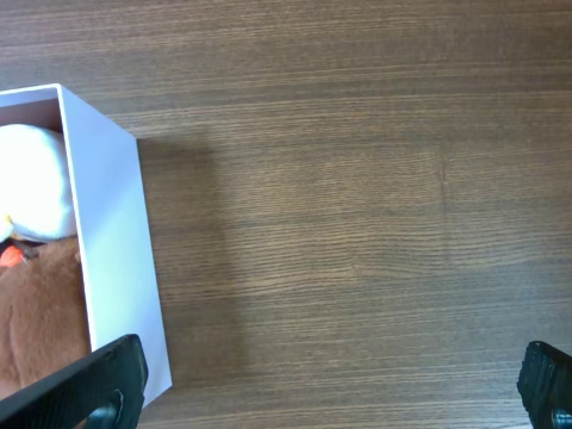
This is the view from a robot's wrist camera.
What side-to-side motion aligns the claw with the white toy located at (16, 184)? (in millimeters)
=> Looks like 187 mm left.
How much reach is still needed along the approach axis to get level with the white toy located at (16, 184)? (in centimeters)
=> Roughly 13.4 cm ahead of the tips.
